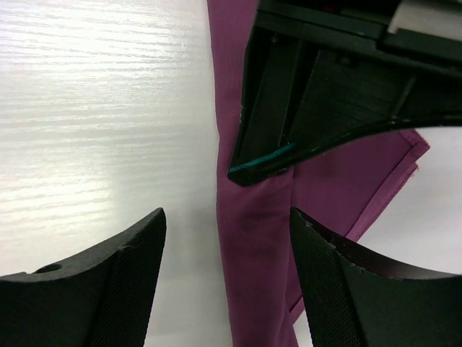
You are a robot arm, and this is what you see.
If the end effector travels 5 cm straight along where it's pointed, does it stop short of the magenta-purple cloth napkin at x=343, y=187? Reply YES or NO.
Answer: NO
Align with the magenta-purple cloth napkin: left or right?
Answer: Right
